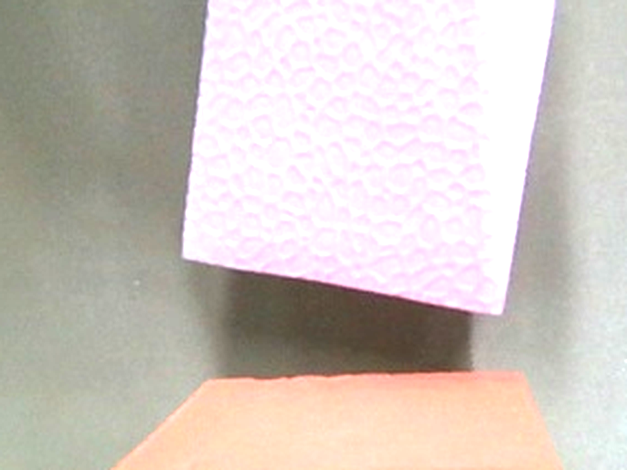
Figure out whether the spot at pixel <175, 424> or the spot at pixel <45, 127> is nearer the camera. spot at pixel <175, 424>
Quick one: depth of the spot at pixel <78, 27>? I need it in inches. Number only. 9.0
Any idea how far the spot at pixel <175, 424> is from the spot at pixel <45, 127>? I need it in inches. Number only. 5.0
